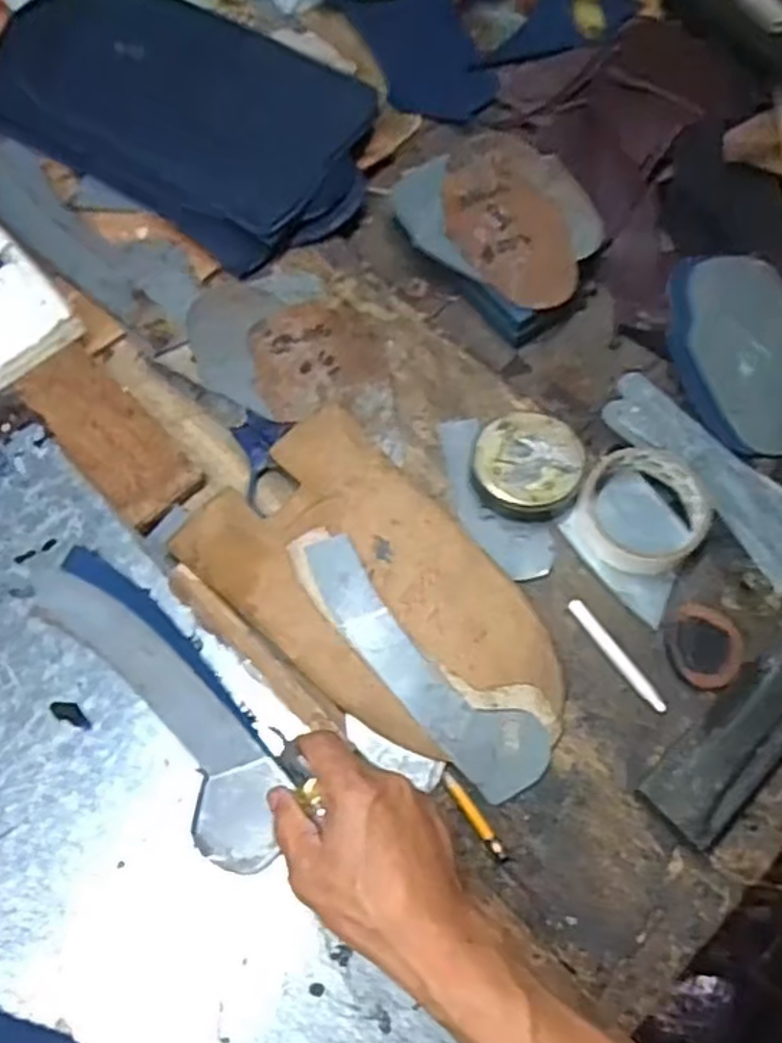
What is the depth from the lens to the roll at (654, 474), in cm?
56.9
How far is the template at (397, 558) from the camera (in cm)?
54.7
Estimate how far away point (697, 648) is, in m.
0.541
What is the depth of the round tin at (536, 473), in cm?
57.6
